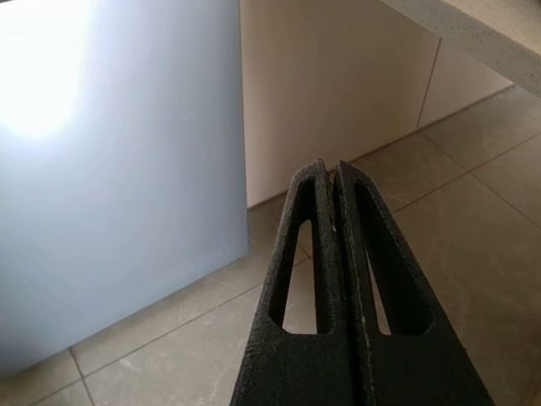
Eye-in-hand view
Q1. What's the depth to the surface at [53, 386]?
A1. 110.3 centimeters

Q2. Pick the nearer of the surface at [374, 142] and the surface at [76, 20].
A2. the surface at [76, 20]

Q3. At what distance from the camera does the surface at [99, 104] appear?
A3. 80.0 centimeters

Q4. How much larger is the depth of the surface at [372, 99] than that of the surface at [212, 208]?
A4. 21.0 centimeters

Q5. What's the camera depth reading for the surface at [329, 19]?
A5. 106.1 centimeters

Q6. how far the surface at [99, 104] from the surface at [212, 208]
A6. 36.8 centimeters

